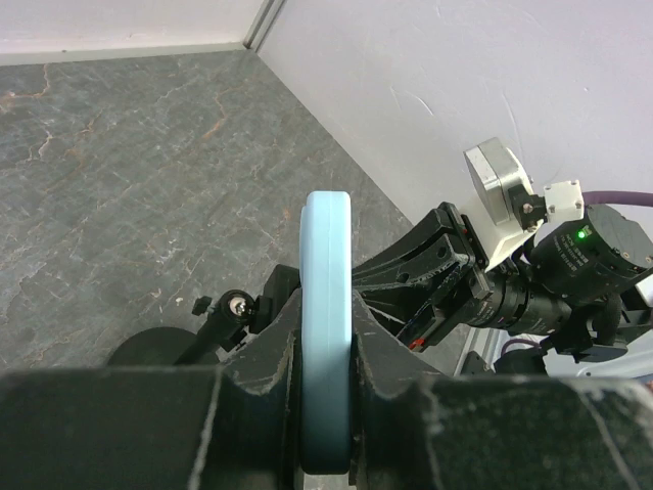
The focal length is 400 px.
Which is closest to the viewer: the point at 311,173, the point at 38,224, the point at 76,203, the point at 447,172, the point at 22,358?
the point at 22,358

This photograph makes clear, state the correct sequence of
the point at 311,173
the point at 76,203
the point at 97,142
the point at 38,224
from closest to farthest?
the point at 38,224, the point at 76,203, the point at 97,142, the point at 311,173

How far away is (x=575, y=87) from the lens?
0.632 m

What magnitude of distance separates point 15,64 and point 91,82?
0.079m

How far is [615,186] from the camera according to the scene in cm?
66.4

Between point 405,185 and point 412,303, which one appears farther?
point 405,185

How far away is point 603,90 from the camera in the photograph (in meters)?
0.617

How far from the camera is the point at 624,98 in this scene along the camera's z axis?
608 millimetres

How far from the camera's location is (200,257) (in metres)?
0.488

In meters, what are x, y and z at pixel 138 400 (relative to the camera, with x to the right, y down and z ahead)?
(-0.016, 0.013, 0.033)

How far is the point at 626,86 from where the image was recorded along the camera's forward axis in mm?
601

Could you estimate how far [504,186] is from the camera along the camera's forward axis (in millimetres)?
229

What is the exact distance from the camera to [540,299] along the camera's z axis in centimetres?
30.0

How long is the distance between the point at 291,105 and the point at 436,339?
630mm

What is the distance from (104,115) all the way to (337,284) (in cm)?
54.2

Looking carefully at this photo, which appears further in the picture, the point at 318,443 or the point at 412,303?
the point at 412,303

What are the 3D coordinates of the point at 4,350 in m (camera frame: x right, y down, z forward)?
(-0.266, 0.087, 0.330)

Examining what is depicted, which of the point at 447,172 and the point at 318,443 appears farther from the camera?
the point at 447,172

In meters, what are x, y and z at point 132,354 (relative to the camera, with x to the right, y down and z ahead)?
(-0.180, 0.101, 0.370)

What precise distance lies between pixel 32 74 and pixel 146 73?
155 mm

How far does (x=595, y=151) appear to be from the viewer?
0.657 meters

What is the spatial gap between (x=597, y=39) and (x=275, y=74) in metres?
0.568

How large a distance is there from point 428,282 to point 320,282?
191 millimetres
